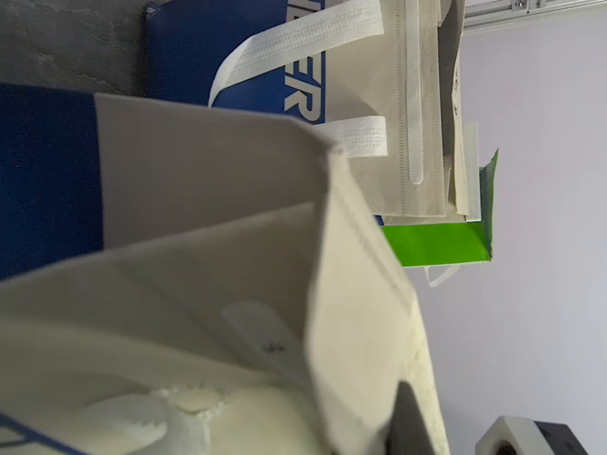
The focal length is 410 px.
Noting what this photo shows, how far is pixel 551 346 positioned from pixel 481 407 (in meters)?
0.155

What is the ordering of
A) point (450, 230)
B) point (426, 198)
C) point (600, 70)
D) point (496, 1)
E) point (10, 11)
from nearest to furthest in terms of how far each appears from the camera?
point (426, 198), point (10, 11), point (450, 230), point (600, 70), point (496, 1)

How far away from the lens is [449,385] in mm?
725

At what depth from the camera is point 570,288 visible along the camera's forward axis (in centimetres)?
64.7

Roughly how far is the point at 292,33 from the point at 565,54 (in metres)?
0.642

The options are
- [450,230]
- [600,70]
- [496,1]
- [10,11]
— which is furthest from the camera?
[496,1]

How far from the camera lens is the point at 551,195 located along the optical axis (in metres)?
0.664

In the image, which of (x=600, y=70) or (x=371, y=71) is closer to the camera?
(x=371, y=71)

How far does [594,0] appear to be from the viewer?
62.5 centimetres

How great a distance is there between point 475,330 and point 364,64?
0.577 m

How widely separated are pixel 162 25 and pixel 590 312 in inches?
28.27

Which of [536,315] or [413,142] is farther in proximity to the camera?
[536,315]

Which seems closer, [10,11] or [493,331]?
[10,11]

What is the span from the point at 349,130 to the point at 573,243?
0.581 metres

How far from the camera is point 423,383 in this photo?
0.097m

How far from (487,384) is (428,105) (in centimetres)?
59.0

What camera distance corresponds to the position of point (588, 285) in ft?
2.082

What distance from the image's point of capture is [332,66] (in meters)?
0.287

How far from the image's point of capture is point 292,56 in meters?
0.288

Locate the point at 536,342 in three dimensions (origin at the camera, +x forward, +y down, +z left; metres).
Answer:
(0.667, 0.182, -0.397)

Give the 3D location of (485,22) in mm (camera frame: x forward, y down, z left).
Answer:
(713, -372, -352)

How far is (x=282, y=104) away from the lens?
29.7 centimetres

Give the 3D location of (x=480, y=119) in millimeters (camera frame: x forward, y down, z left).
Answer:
(724, -192, -339)
